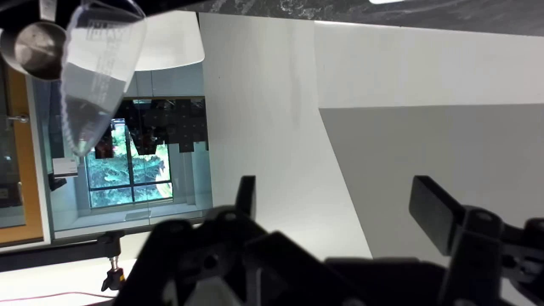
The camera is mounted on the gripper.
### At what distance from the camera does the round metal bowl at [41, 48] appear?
8.8 in

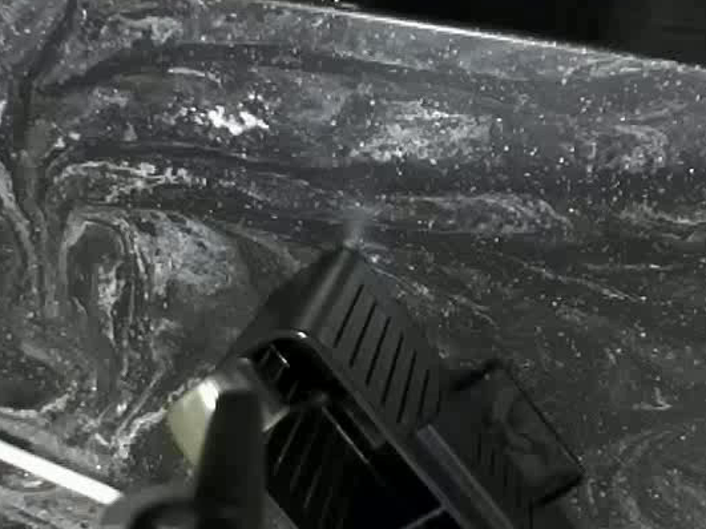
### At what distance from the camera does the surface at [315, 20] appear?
17.6 in

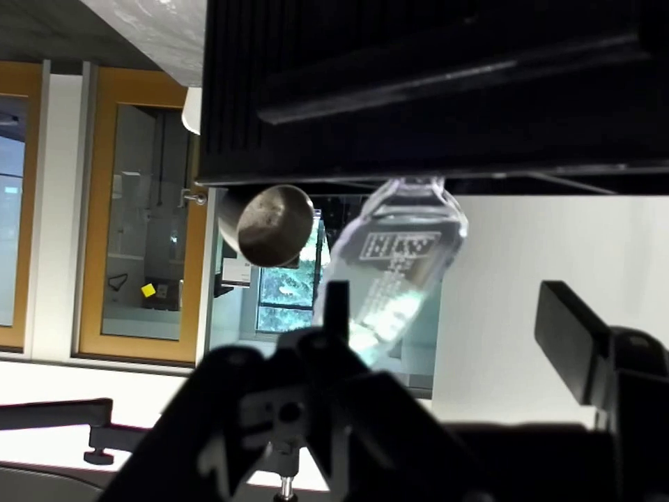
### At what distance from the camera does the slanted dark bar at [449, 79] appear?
4.8 in

